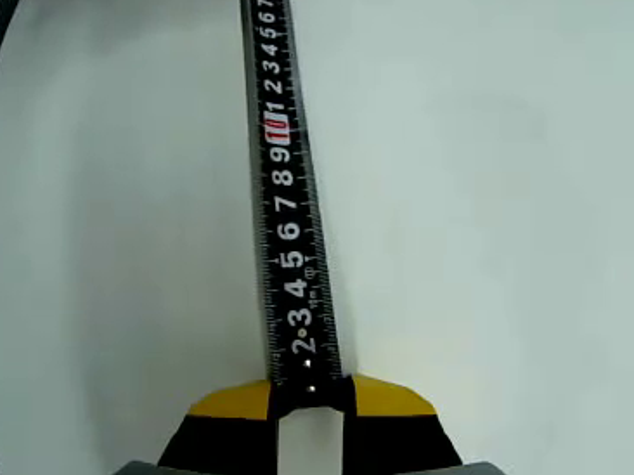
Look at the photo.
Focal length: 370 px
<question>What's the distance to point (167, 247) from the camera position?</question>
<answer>Approx. 13.9 centimetres</answer>
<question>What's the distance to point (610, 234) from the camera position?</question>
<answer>Approx. 13.5 centimetres</answer>
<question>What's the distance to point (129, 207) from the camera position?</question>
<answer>Approx. 14.1 centimetres</answer>
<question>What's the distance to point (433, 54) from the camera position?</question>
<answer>Approx. 14.6 centimetres</answer>
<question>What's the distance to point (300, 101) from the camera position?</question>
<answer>Approx. 13.2 centimetres</answer>
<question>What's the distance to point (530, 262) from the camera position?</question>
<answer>Approx. 13.4 centimetres</answer>
